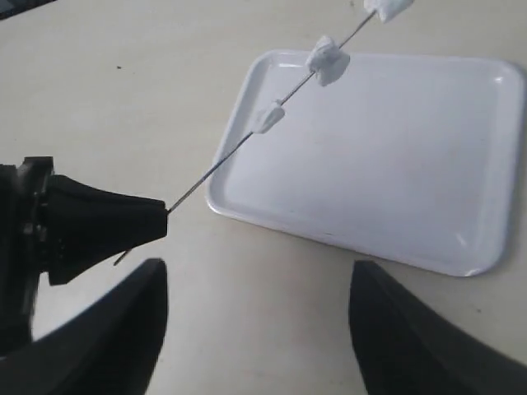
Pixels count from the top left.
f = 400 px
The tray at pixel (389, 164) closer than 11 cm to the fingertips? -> No
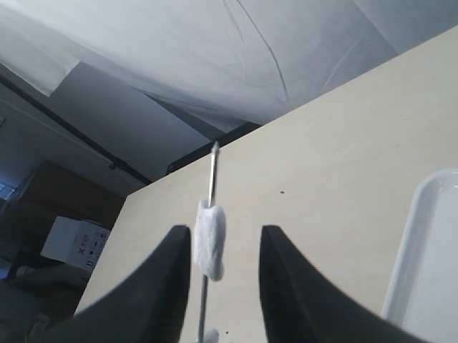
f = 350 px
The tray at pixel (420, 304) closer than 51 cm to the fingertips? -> Yes
